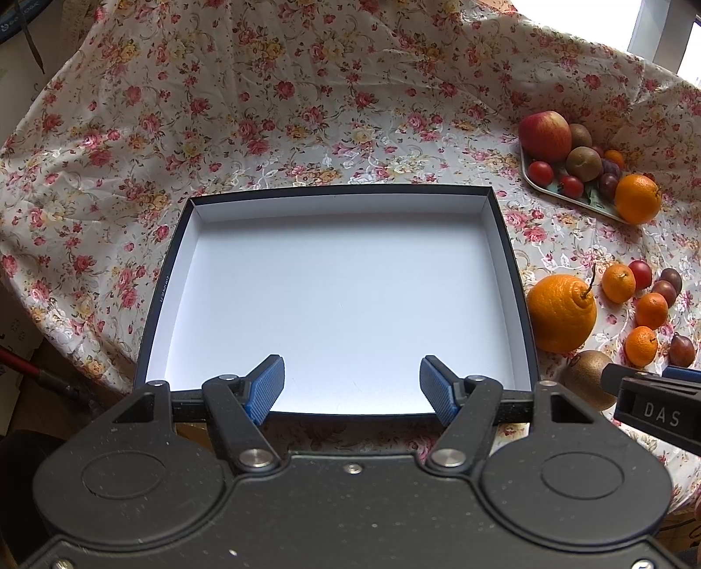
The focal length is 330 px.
Relative to the camera, point <408, 6> sits at a depth of 32.1 cm.
Relative to the camera, point <140, 246> sits at a depth of 34.4 cm.
Point <237, 151> is more remote from the camera than point <341, 214> by 6.1 cm.
The camera sees point <125, 176> at a depth of 31.5 cm.
